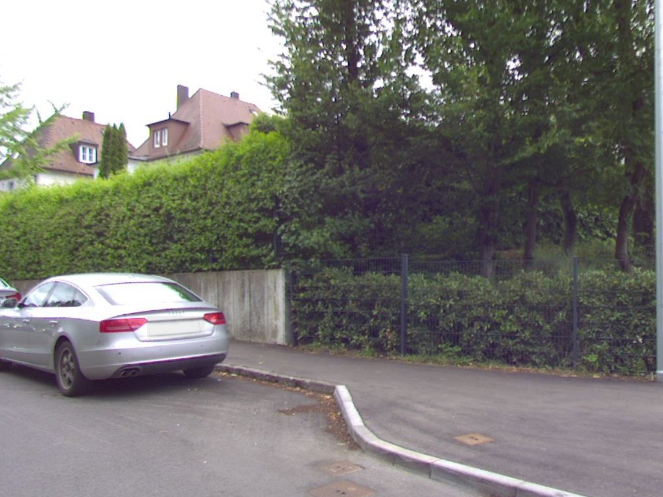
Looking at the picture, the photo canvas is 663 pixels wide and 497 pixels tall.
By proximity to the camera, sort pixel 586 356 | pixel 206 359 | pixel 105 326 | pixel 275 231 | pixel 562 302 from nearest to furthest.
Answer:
pixel 105 326 → pixel 206 359 → pixel 562 302 → pixel 586 356 → pixel 275 231

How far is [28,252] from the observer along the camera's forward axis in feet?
62.7

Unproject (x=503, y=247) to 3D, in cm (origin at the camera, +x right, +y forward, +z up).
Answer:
(323, 1184, 1)

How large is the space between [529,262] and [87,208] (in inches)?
435

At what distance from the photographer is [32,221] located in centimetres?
1921

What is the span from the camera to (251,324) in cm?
1161

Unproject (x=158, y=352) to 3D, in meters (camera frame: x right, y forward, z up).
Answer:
(-1.90, 7.45, -1.13)

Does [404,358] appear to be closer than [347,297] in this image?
Yes

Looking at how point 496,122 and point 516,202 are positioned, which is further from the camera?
point 516,202

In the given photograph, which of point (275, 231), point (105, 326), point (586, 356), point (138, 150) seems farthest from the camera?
point (138, 150)

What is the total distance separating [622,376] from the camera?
310 inches

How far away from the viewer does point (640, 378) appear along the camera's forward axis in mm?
7780

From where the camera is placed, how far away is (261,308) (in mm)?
11462

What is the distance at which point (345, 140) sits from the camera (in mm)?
13097

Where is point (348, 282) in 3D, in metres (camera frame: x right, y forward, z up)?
(0.28, 10.56, -0.53)

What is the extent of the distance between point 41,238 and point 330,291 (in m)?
10.9

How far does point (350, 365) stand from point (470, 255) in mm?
5183

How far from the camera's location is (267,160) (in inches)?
471

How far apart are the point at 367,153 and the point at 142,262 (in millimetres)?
5678

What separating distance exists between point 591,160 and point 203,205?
289 inches

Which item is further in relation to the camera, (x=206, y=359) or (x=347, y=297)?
(x=347, y=297)

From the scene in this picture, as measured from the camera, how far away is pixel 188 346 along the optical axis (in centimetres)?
765

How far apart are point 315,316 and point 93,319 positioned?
4.08 meters
